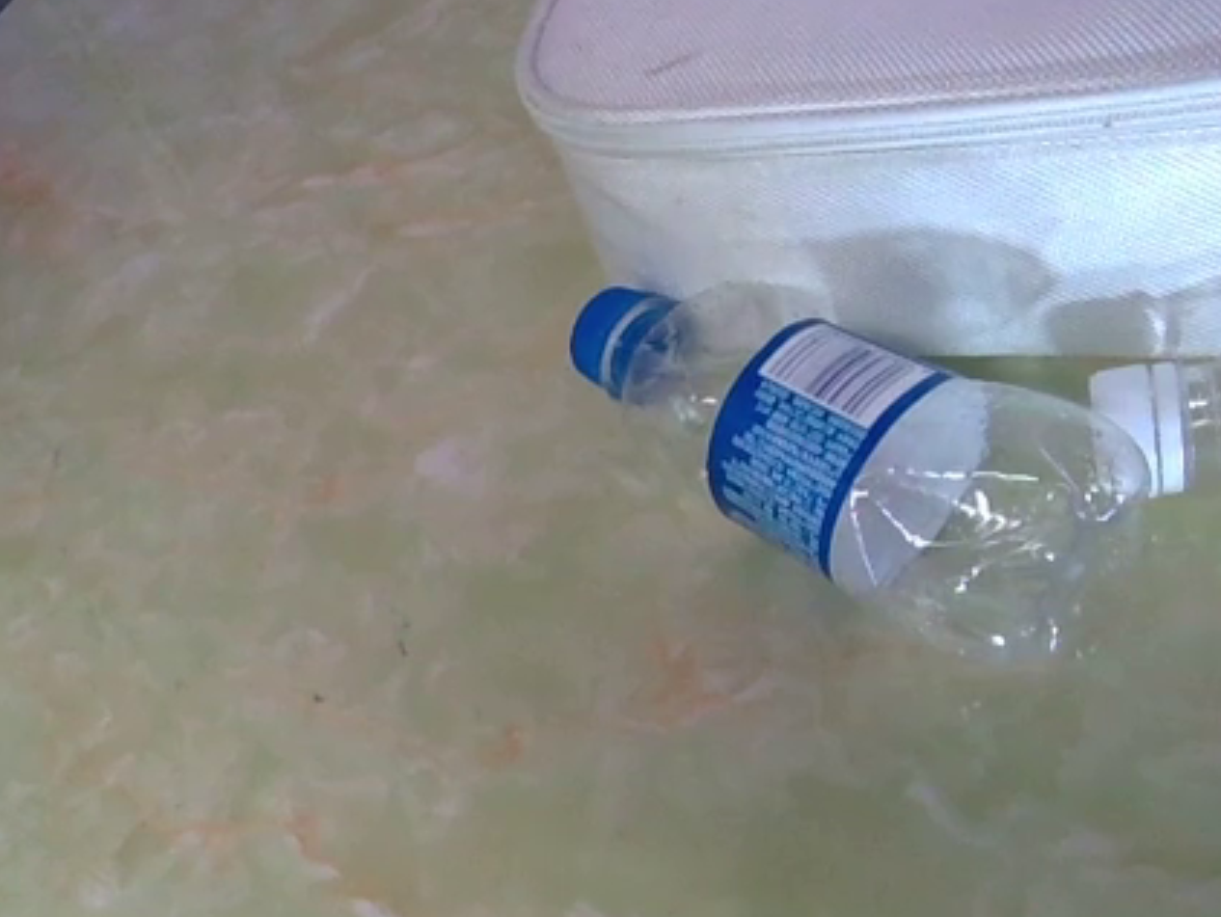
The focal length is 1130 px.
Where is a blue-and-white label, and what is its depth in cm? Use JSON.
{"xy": [814, 403], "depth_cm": 26.5}
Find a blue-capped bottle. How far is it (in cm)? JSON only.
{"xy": [962, 504], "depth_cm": 24.7}
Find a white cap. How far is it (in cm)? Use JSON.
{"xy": [1141, 397], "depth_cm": 26.2}
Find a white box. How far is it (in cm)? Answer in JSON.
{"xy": [1011, 117], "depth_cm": 24.7}
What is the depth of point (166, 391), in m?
0.45
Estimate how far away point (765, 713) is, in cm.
29.0
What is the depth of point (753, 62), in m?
0.28
